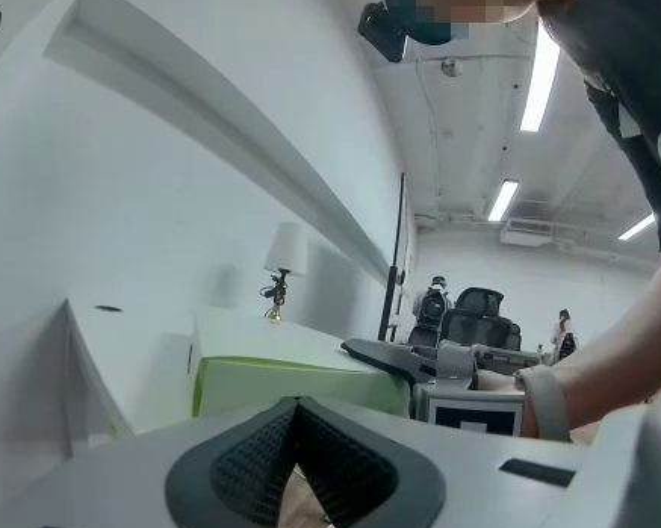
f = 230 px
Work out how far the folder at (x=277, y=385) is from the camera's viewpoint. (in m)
About 0.130 m.
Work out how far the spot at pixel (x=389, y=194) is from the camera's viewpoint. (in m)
About 2.468 m.
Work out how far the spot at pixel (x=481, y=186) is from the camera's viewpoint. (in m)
About 3.662 m.
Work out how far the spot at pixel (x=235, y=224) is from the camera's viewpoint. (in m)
About 0.844 m.
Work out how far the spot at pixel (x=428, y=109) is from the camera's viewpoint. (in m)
About 2.161 m.
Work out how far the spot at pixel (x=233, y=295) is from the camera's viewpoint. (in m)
About 0.858 m.
